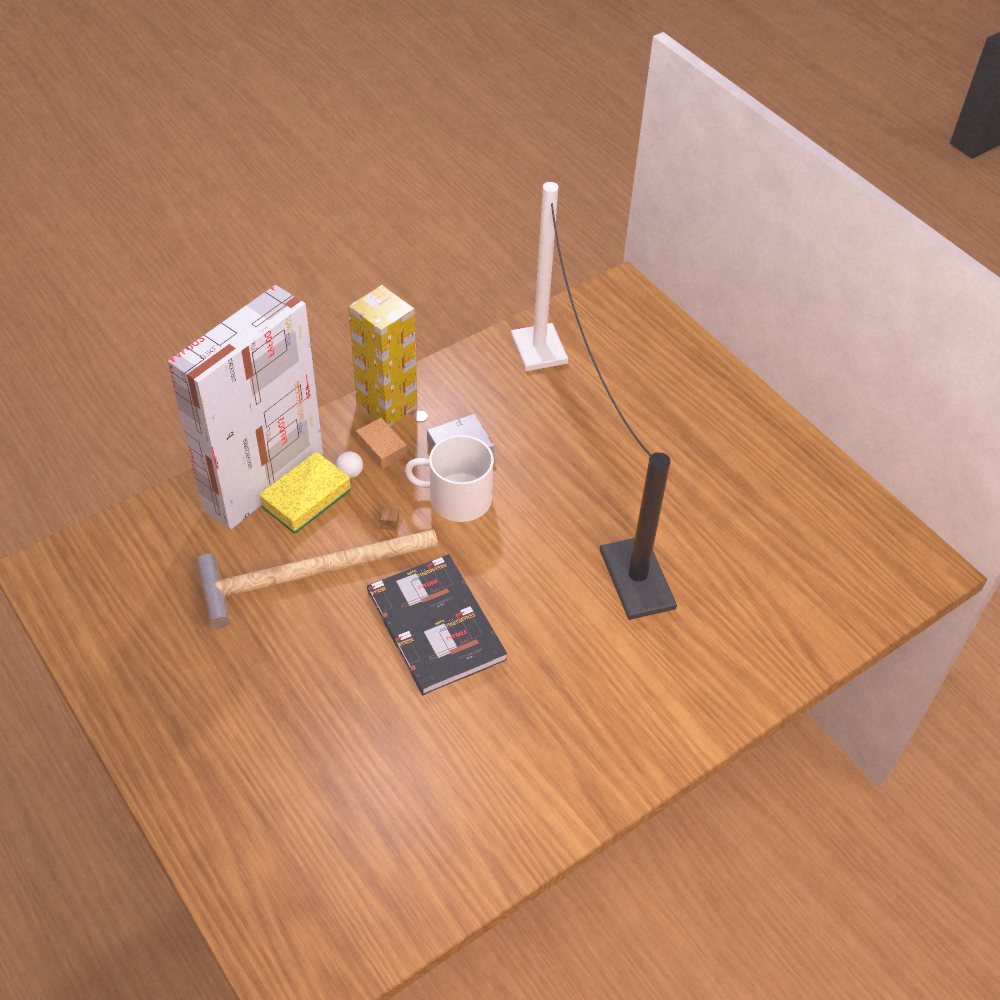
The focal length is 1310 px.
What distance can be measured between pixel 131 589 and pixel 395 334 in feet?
1.70

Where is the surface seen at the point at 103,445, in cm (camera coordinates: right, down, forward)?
(-85.5, -11.8, 282.6)

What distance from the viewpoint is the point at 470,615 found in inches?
70.47

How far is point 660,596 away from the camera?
5.972ft

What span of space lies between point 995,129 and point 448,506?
2365mm

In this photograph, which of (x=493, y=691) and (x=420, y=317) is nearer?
(x=493, y=691)

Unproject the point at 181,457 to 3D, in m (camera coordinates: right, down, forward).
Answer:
(-0.683, -0.091, 2.811)

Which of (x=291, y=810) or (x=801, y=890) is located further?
(x=801, y=890)

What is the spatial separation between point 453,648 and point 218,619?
32.0 cm

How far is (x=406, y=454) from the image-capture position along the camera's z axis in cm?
198.2

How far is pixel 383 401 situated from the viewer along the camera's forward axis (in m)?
1.98

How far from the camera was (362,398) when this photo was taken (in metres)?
2.02

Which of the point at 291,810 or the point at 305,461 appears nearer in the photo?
the point at 291,810

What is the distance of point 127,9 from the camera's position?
388.7 centimetres

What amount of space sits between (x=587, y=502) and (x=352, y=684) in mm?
453

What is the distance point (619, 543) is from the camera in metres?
1.88

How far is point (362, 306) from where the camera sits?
1.89 metres

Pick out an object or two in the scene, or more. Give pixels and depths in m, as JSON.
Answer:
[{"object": "box", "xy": [384, 355], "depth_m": 1.899}, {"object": "block", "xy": [389, 518], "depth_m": 1.881}]
